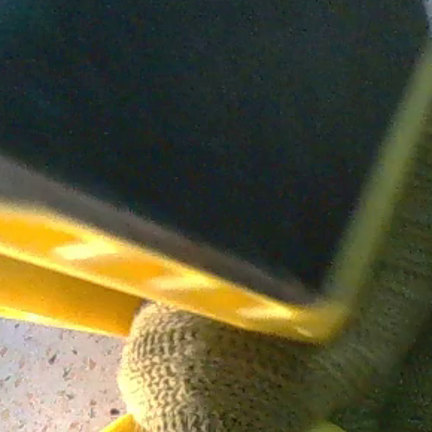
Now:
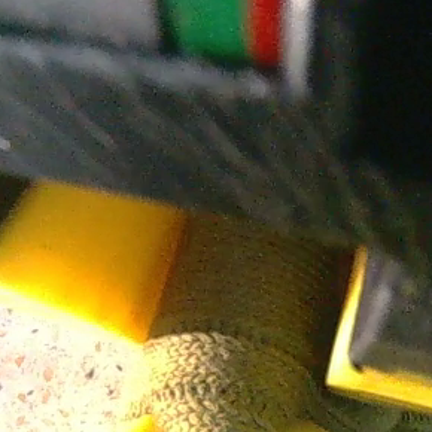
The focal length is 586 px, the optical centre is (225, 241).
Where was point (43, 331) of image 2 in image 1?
[21, 326]
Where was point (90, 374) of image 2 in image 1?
[52, 359]
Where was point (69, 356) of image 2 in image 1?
[39, 345]
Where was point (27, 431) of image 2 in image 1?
[1, 411]
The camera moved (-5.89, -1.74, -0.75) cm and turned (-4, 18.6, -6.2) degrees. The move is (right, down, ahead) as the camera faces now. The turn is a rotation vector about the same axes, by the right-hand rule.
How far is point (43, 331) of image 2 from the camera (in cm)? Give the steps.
Match in image 1: (21, 326)
Lens distortion: small
With the camera's turn undone = (21, 326) rotated by (4, -18.6, 6.2) degrees = (-234, 258)
Disparity in x = -234 - 43 = -277 px
Pixels from centre = -234 - 225 = -459 px
Depth = (focal length * move right - pixels from centre * move ahead) / disparity = (586 * (-5.89) - (-459) * (-0.75)) / (-277) = (-3451.54 - 344.25) / (-277) = -3795.79 / (-277) = 13.7 cm
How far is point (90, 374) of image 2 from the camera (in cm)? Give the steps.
Match in image 1: (52, 359)
Lens distortion: small
With the camera's turn undone = (52, 359) rotated by (4, -18.6, 6.2) degrees = (-194, 300)
Disparity in x = -194 - 90 = -284 px
Pixels from centre = -194 - 225 = -419 px
Depth = (focal length * move right - pixels from centre * move ahead) / disparity = (586 * (-5.89) - (-419) * (-0.75)) / (-284) = (-3451.54 - 314.25) / (-284) = -3765.79 / (-284) = 13.3 cm
